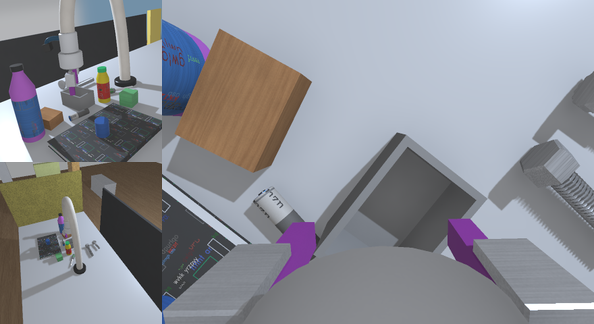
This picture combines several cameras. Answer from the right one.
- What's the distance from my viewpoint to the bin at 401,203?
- 20.3 cm
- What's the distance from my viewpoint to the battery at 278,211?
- 18.6 cm
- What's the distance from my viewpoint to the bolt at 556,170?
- 17.4 cm
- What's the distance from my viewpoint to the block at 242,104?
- 16.0 cm
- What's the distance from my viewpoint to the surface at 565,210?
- 21.2 cm
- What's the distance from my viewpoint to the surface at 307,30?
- 18.3 cm
